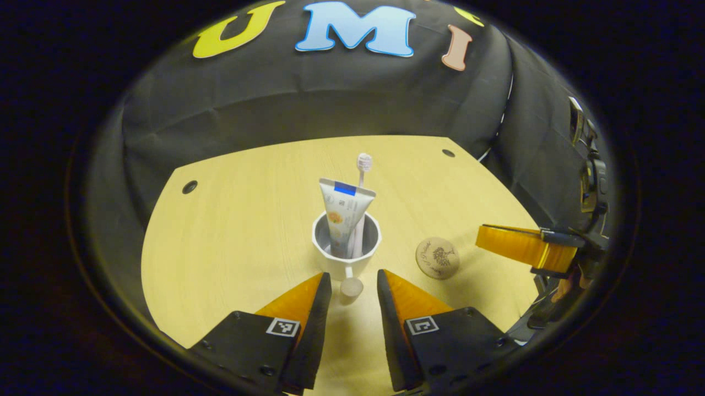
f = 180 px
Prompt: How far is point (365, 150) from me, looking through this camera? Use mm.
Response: 517 mm.

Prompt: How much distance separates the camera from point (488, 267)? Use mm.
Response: 260 mm.

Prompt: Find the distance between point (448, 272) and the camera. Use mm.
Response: 256 mm.

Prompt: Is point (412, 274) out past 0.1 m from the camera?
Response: Yes.

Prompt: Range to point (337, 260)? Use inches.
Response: 7 in.

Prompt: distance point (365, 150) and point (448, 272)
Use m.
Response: 0.43 m.

